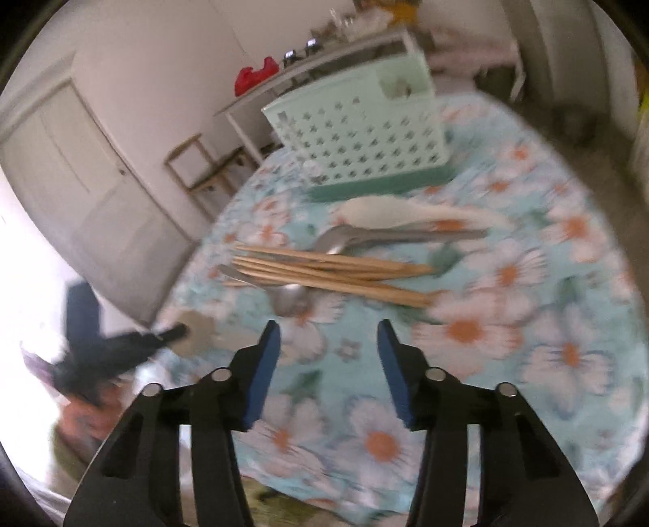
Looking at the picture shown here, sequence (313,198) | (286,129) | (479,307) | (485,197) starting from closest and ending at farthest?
(479,307), (485,197), (286,129), (313,198)

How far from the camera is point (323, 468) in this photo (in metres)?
0.131

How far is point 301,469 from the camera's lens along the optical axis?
134 millimetres

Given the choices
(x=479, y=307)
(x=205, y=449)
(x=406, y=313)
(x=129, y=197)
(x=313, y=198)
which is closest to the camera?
(x=205, y=449)

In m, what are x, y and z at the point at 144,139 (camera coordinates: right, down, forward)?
(-1.360, -0.925, 1.248)

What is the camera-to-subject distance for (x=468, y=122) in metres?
0.308

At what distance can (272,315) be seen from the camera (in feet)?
0.800

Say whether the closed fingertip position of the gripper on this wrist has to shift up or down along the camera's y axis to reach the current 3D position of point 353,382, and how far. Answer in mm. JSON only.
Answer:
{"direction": "down", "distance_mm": 47}

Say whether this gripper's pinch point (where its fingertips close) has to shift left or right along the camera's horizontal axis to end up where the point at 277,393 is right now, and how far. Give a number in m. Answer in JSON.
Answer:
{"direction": "left", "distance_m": 0.046}

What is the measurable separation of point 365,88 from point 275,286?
22.9 cm

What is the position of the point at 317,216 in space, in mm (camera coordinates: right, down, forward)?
(-18, -64, 314)

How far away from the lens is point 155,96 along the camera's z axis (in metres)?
1.211

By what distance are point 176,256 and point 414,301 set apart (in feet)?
6.712

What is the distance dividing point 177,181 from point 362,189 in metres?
1.708

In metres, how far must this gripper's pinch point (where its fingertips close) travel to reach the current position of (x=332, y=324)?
0.080

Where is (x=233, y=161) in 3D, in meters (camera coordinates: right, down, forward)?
(-0.666, -0.713, 1.494)

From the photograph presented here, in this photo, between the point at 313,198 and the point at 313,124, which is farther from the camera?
the point at 313,198

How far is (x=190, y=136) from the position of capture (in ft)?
5.087

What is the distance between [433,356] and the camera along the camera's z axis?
15.5cm

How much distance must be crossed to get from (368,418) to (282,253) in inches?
7.86

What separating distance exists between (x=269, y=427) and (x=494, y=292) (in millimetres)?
204

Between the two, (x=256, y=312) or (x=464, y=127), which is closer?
(x=256, y=312)

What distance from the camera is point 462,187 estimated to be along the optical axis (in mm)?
241

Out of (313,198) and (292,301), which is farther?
(313,198)

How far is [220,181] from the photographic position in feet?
4.610

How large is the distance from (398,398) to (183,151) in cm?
202.2

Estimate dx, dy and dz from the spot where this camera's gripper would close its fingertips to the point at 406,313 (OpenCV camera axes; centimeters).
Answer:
(5.7, 0.0, 5.6)
